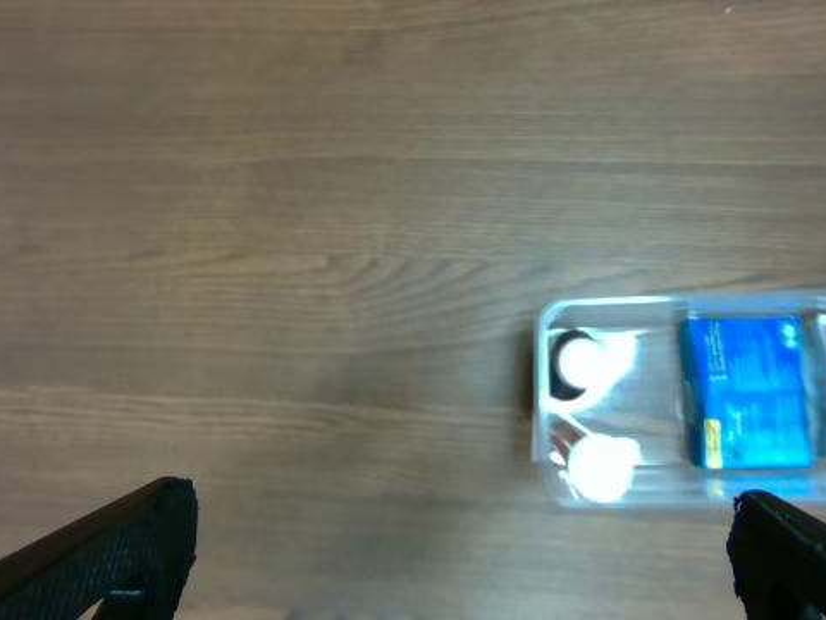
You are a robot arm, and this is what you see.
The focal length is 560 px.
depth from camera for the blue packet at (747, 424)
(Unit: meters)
0.408 m
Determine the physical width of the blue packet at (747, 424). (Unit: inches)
3.3 in
